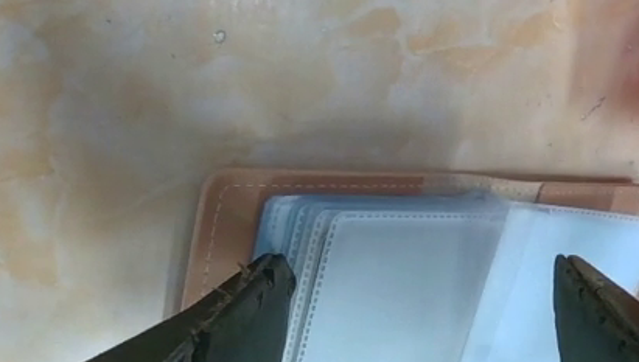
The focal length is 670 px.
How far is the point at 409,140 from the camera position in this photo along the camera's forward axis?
171mm

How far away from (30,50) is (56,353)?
0.212ft

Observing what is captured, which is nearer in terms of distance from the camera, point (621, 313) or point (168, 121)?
point (621, 313)

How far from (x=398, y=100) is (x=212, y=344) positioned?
0.285 ft

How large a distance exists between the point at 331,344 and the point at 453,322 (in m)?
0.04

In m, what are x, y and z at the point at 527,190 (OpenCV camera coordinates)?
(0.063, 0.003, 0.197)

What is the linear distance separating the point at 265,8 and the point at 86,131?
0.139 ft

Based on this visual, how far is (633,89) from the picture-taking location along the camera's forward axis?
205 mm

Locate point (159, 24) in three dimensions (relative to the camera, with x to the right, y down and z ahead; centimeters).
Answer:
(-3.0, -3.0, 13.3)

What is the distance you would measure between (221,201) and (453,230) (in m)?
0.06

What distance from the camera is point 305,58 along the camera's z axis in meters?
0.15

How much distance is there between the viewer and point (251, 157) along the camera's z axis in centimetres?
15.3

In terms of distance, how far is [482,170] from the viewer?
0.615 feet

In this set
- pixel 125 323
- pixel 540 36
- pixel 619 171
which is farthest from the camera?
pixel 619 171

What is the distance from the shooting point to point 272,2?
0.14m

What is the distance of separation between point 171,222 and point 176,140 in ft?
0.06

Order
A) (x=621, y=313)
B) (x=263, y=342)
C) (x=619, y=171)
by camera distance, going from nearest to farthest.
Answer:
(x=621, y=313), (x=263, y=342), (x=619, y=171)

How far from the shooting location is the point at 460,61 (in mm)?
169

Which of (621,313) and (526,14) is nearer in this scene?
(621,313)

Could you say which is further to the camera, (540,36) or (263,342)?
(540,36)

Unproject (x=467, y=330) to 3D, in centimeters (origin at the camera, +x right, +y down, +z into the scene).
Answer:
(4.3, 4.4, 19.3)

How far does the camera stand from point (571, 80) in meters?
0.19

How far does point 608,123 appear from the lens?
0.21 meters
